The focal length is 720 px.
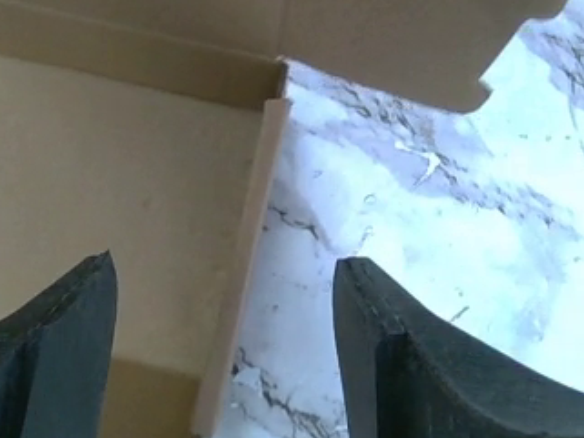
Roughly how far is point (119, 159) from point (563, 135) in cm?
14.4

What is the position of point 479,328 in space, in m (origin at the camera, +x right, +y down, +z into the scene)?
(0.060, 0.035, 0.235)

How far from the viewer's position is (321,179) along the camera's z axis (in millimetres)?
233

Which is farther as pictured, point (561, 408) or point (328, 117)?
point (328, 117)

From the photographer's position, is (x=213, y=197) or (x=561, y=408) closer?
(x=561, y=408)

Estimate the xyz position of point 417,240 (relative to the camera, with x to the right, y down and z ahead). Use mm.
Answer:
(40, 7, 234)

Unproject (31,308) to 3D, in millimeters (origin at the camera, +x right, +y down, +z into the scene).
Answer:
(-41, 14, 111)

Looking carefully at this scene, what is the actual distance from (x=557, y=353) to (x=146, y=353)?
13.2cm

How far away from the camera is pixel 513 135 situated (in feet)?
0.767

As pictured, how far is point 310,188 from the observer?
23.3 centimetres

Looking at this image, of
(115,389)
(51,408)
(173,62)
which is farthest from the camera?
(115,389)

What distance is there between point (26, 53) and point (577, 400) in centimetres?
19.7

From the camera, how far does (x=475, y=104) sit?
0.517ft

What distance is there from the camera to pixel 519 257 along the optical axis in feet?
0.771

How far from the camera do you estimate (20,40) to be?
0.208 metres

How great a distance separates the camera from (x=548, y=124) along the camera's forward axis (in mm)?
234

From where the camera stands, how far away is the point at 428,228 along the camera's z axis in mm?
234

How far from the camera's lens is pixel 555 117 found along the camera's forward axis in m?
0.234

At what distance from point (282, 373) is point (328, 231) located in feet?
0.158

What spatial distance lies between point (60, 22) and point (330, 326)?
0.407 feet

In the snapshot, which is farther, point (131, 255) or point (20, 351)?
point (131, 255)

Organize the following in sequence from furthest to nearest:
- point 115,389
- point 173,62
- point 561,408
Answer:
1. point 115,389
2. point 173,62
3. point 561,408

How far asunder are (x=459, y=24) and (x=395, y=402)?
0.225 ft
